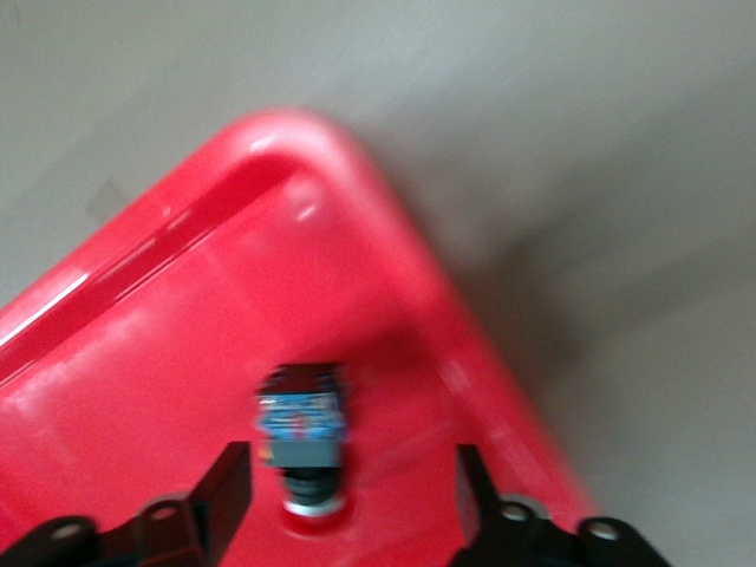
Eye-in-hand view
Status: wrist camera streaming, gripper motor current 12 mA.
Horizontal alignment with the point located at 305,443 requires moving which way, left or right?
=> Hmm, left.
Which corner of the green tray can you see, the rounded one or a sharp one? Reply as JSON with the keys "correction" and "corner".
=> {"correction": "The tray is red, not green.", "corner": "rounded"}
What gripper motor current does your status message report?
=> The status message reports a gripper motor current of 12 mA.
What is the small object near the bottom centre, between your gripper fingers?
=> It is a small blocky object with a dark top, a blue patterned middle and a black section ending in a silver-coloured rim.
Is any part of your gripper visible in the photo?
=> Yes, two black gripper fingers are visible along the bottom edge.
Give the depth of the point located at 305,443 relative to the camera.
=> I'd say 20.8 centimeters.
